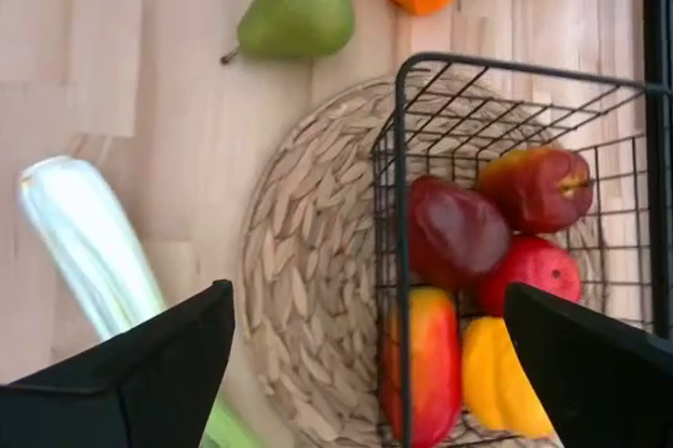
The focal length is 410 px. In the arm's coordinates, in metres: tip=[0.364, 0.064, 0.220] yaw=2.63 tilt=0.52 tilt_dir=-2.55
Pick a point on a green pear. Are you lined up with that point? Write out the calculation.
Green pear: pixel (289, 29)
Going straight down, the gripper lands at: (279, 277)
Offset right in the image ≈ -0.003 m
Offset up in the image ≈ 0.179 m
Image right, in the arm's axes = (cos(yaw), sin(yaw)) = (cos(2.63), sin(2.63)) = (-0.872, 0.490)
Image up, in the arm's axes = (-sin(yaw), cos(yaw)) = (-0.490, -0.872)
Move = offset right * image right + offset up * image up = -0.003 * (-0.872, 0.490) + 0.179 * (-0.490, -0.872) = (-0.085, -0.158) m
Goal = tip + move = (0.364, 0.064) + (-0.085, -0.158) = (0.279, -0.094) m
Distance to move = sqrt((-0.085)^2 + (-0.158)^2) = 0.179 m
Lined up (within 0.02 m)? 0.179 >= 0.02, so no
